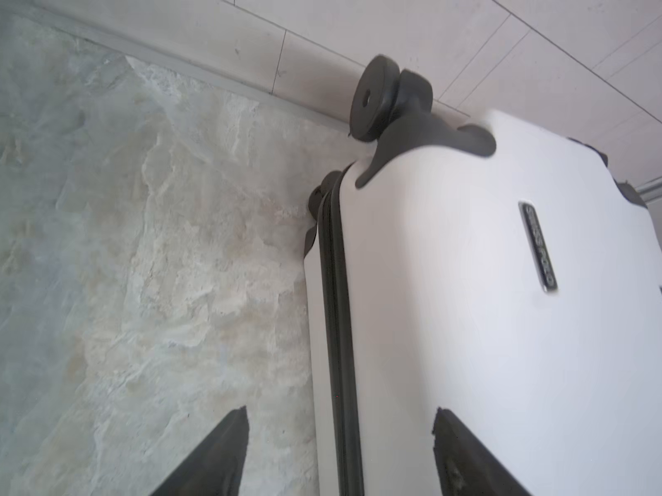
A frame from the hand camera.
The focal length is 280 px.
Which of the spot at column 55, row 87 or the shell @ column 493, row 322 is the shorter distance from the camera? The shell @ column 493, row 322
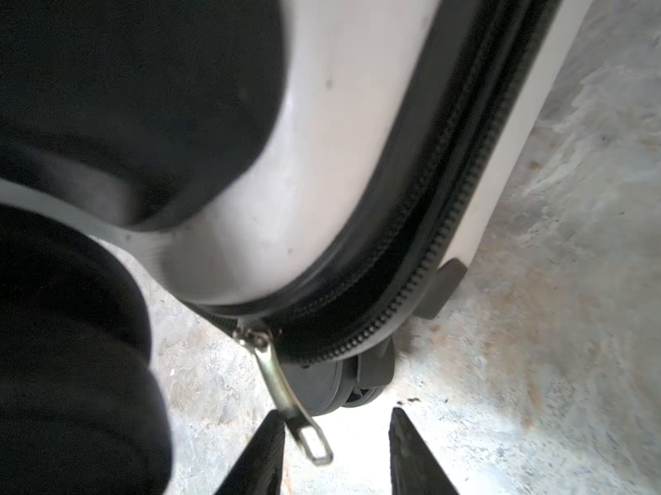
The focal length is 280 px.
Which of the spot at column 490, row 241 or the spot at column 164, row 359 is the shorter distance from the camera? The spot at column 490, row 241
